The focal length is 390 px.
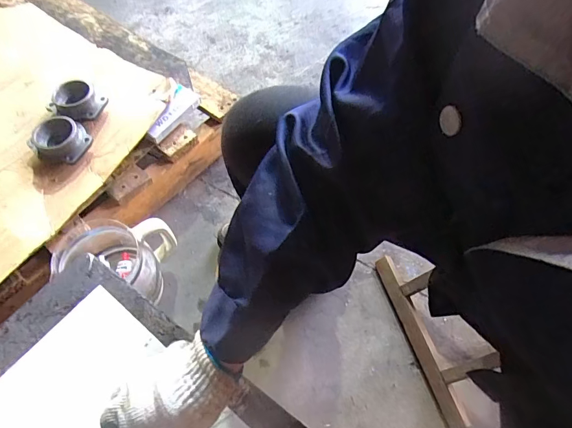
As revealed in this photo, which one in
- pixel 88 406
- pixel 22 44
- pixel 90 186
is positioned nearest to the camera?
pixel 88 406

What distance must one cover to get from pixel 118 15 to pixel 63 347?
4.792 feet

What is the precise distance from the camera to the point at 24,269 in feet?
2.152

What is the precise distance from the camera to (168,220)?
0.843 metres

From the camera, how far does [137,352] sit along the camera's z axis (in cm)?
42.8

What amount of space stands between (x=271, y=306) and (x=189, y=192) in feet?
2.046

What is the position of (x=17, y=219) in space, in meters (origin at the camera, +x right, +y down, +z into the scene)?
(-0.507, 0.010, 0.690)

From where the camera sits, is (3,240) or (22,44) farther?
(22,44)

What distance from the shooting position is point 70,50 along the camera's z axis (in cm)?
99.8

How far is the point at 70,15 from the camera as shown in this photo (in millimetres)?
1108

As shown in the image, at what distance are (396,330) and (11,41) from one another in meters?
1.177

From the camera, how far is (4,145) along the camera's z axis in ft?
2.614

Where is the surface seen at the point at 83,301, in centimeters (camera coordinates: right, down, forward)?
(-24.9, 10.8, 45.6)

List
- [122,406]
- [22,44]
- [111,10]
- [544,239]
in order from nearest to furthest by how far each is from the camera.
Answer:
[544,239] → [122,406] → [22,44] → [111,10]

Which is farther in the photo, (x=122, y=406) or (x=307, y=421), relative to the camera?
(x=307, y=421)

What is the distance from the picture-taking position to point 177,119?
844 millimetres

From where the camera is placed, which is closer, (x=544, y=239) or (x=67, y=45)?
(x=544, y=239)

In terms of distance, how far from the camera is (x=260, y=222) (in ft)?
1.005

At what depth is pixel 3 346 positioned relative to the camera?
43.0 centimetres

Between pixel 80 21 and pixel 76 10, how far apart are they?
0.068 meters

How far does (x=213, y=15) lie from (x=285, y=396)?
50.38 inches

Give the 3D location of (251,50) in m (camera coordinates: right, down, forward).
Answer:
(-0.115, -0.521, 1.231)

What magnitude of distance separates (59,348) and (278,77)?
949 mm
